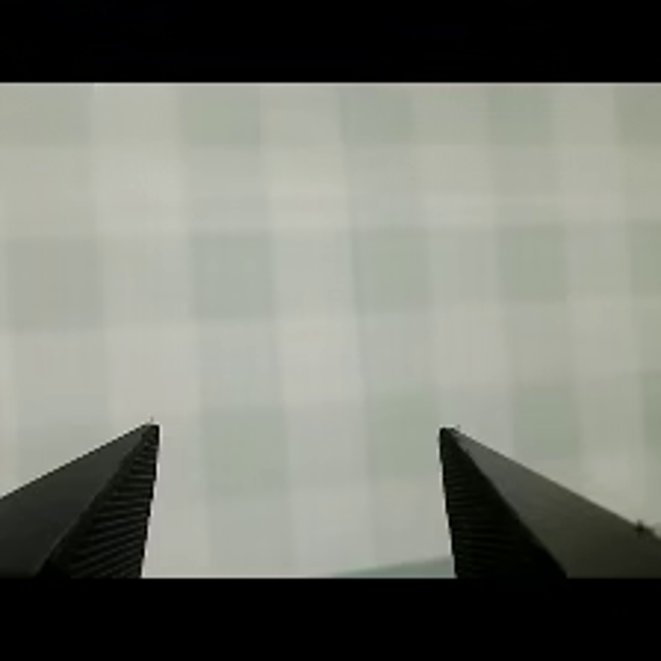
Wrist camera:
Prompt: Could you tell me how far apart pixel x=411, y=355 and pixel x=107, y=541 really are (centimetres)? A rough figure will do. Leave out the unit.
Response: 27

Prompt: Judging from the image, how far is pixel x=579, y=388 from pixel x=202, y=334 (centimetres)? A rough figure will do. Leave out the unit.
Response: 20

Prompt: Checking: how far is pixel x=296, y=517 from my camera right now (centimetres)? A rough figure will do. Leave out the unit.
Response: 33

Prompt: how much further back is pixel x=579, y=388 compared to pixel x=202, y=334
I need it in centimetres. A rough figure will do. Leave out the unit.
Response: 5

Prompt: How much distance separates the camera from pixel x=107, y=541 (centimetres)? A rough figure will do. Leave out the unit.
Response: 10

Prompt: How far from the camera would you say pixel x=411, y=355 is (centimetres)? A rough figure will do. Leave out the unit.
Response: 35

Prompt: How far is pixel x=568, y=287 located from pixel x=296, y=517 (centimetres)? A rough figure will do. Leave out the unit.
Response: 19

